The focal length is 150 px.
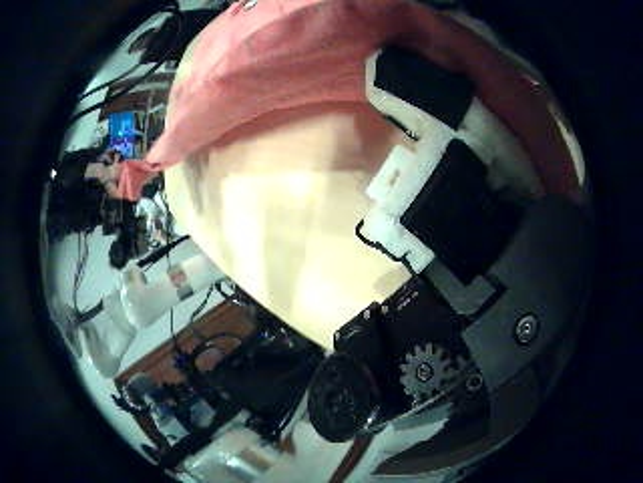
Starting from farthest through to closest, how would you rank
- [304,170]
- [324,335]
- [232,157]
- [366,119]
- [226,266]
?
[226,266], [324,335], [232,157], [304,170], [366,119]

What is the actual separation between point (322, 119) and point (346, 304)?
0.608ft

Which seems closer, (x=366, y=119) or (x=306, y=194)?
(x=366, y=119)

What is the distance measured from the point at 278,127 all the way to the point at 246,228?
0.456 ft

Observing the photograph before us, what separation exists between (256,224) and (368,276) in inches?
5.88

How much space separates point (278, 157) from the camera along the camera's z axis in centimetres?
13.9

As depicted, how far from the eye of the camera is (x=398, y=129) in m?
0.08

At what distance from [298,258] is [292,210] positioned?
0.06 metres

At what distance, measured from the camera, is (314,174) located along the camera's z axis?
0.416 feet

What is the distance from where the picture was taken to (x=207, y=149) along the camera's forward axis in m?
0.20

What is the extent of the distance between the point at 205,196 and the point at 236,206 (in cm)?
10.9

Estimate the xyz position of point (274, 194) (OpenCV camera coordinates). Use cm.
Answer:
(-4.6, -4.7, 15.7)

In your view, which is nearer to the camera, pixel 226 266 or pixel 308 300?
pixel 308 300

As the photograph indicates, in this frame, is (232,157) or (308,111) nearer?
(308,111)

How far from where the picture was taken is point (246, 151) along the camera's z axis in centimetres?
15.7

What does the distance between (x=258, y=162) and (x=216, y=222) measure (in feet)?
0.55

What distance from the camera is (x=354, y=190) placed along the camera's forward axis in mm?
115

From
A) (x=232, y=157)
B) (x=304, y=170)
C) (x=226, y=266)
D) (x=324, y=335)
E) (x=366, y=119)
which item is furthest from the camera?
(x=226, y=266)

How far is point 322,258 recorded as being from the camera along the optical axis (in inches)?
6.13

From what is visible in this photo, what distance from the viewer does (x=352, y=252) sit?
0.446ft

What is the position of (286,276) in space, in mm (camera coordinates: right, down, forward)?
(-41, 53, 197)

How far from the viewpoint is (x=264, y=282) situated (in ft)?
0.76

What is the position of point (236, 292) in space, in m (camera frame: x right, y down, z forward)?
(-0.263, 0.181, 0.441)
